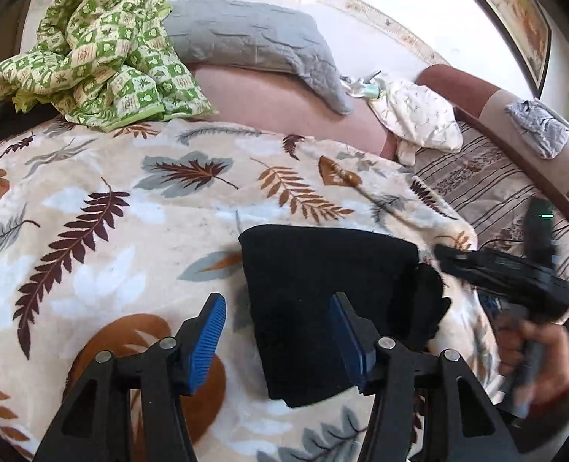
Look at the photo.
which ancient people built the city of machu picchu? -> the inca built machu picchu in the 15th century.
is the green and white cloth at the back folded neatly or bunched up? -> it's bunched up in a loose heap.
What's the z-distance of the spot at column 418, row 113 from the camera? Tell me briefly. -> I'd say 0.626 m.
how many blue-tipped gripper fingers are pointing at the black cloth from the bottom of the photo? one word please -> two
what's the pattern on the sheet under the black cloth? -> brown and grey leaves
